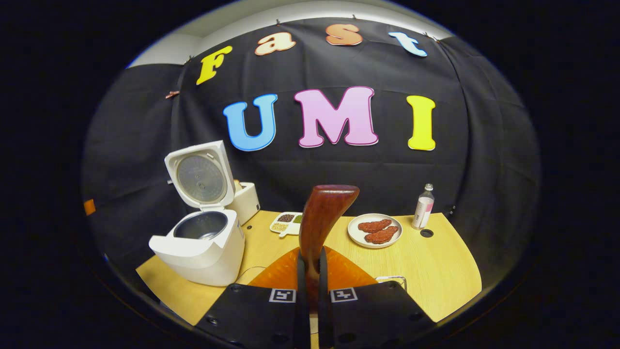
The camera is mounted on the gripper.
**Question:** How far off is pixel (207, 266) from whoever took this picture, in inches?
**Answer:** 8.6 in

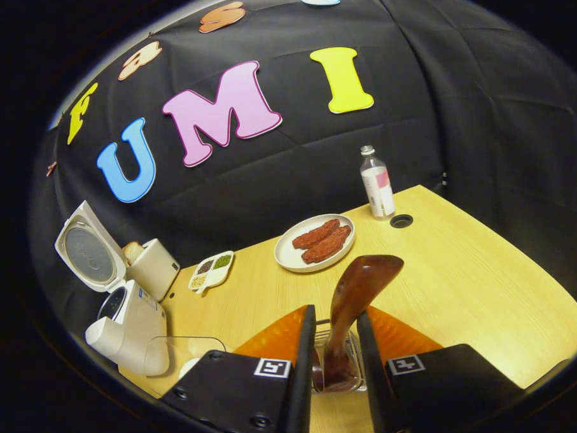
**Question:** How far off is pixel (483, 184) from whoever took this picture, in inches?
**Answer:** 17.8 in

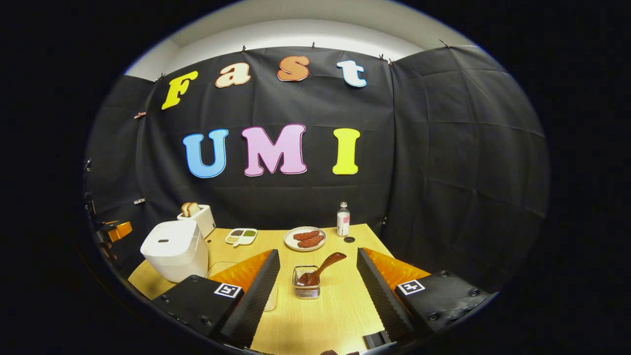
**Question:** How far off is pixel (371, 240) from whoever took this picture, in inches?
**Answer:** 25.4 in

